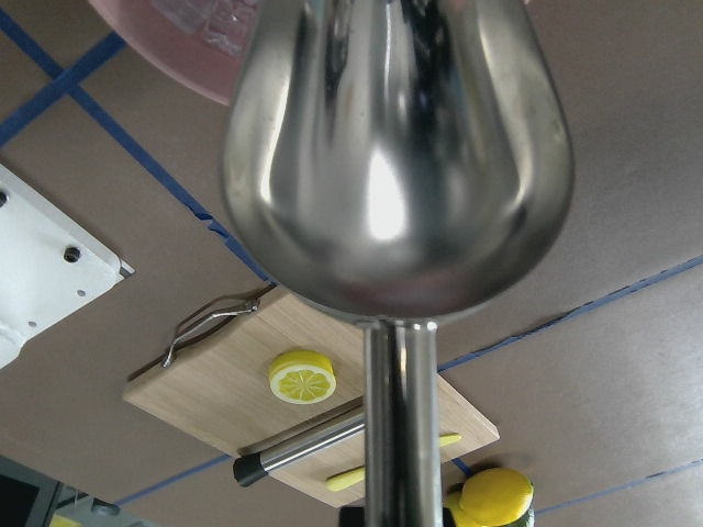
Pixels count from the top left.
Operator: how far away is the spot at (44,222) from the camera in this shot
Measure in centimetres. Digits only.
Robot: 35.5
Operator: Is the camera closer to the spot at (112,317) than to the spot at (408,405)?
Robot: no
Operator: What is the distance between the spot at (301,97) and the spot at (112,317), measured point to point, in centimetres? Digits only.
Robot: 38.7
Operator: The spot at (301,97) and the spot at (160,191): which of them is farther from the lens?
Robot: spot at (160,191)
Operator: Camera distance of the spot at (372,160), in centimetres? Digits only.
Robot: 11.0
